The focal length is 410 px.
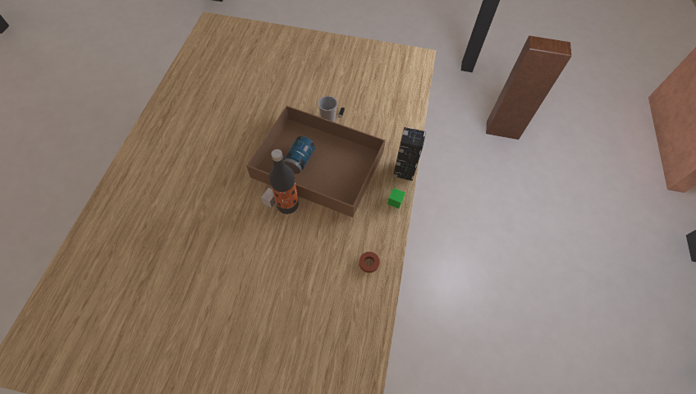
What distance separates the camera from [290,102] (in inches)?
64.69

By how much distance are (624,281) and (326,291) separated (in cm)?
184.5

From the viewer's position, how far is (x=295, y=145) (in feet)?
4.738

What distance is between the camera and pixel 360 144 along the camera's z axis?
5.062 feet

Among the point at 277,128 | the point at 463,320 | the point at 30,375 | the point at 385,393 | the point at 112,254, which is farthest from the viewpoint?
the point at 463,320

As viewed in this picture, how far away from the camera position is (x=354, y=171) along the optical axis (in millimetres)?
1484

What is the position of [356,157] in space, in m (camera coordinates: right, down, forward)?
(0.032, -0.148, 1.514)

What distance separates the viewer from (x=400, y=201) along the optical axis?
1378mm

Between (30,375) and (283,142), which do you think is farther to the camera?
(283,142)

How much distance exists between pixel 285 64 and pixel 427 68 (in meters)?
0.612

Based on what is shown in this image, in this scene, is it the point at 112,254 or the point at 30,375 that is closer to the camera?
the point at 30,375

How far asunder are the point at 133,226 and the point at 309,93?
82.3cm

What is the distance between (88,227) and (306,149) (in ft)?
2.525

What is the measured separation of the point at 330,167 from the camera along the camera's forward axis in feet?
4.882

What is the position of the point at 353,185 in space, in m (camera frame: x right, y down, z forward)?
(0.019, -0.040, 1.453)

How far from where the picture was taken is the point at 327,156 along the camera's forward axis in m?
1.513

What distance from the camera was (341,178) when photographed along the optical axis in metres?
1.467
